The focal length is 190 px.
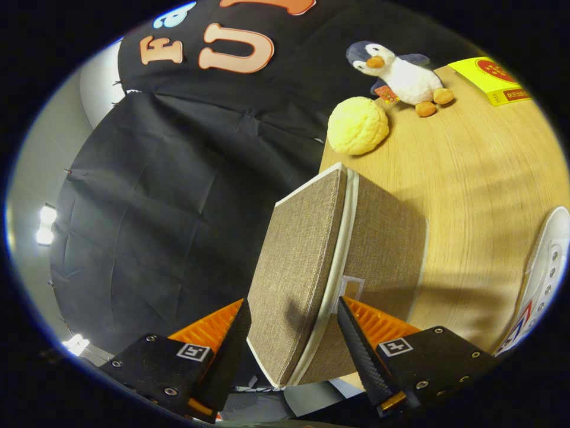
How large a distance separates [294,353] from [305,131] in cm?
99.2

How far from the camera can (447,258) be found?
187mm

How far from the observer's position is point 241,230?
89.2 centimetres

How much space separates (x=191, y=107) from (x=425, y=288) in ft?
3.849

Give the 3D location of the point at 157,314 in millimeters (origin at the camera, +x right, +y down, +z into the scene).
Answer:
(-686, 599, 729)

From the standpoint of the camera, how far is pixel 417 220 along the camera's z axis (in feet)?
0.714

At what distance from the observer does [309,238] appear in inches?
6.98

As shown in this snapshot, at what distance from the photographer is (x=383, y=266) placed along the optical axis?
0.173 meters

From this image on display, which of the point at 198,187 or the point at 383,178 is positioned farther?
the point at 198,187

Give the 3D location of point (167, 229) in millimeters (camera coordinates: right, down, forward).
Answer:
(-554, 75, 794)

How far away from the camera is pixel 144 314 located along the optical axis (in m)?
0.704

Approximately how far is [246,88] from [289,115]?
0.266 m

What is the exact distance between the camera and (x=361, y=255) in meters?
0.161

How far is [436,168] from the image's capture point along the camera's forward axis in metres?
0.249

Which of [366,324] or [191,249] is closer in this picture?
[366,324]

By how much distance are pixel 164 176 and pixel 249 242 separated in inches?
22.09

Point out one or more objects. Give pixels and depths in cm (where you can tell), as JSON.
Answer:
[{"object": "yellow round plush", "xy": [358, 126], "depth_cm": 36.6}, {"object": "brown fabric storage box", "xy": [388, 238], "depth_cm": 18.1}, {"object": "penguin plush", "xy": [402, 74]}, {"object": "wooden table", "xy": [474, 166]}, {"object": "yellow booklet", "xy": [491, 80]}, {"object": "black cloth wall", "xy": [171, 208], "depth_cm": 80.6}]

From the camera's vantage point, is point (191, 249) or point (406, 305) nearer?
point (406, 305)
